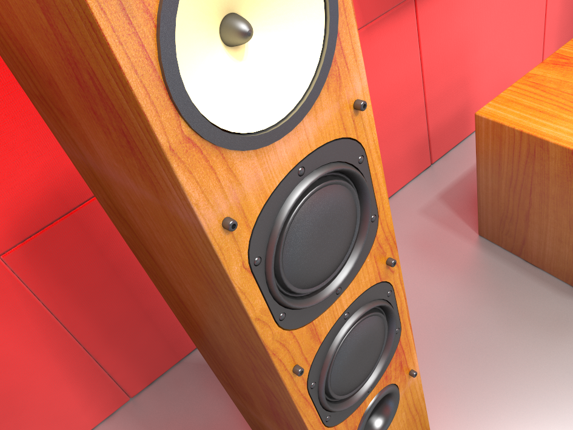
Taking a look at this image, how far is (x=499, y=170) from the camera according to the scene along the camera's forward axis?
1.11m

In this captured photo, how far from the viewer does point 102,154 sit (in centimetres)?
45

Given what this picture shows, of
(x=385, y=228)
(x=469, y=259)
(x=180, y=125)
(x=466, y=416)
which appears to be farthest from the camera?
(x=469, y=259)

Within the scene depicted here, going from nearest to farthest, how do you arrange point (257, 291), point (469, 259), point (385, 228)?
point (257, 291)
point (385, 228)
point (469, 259)

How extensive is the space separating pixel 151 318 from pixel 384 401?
1.90ft

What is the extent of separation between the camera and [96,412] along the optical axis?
3.89 ft

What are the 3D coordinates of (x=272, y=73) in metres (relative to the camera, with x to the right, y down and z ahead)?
(-0.01, -0.11, 0.41)

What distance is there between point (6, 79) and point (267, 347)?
584 millimetres

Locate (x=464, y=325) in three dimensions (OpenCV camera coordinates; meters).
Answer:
(0.38, 0.23, 1.15)

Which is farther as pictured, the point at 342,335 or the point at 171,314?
the point at 171,314

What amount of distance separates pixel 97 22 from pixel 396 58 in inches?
42.0

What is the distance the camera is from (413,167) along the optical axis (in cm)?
149

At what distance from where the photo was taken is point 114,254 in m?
1.03

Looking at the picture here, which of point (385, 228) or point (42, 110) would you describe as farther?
point (385, 228)

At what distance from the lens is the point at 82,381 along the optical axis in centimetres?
112

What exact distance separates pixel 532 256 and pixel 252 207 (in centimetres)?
97

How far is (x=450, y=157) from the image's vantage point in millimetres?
1538

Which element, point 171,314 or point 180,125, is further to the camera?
point 171,314

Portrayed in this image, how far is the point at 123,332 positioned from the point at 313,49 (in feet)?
2.91

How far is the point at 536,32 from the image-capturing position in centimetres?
155

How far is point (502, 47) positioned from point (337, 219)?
122 centimetres

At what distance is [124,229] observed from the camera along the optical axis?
58 cm

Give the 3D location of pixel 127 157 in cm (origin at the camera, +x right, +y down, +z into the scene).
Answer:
(-12, -4, 41)
